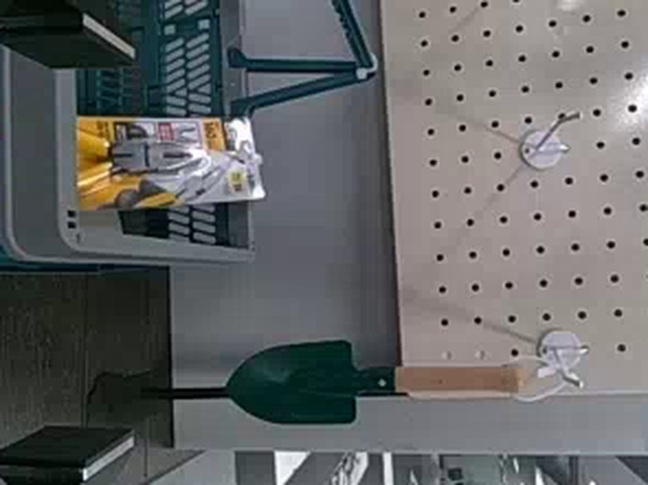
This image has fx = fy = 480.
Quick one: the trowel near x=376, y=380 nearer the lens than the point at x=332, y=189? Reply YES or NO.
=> YES
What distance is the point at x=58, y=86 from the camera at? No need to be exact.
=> That's 21 centimeters.
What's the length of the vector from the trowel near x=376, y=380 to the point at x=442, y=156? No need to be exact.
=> 21 centimeters or so.
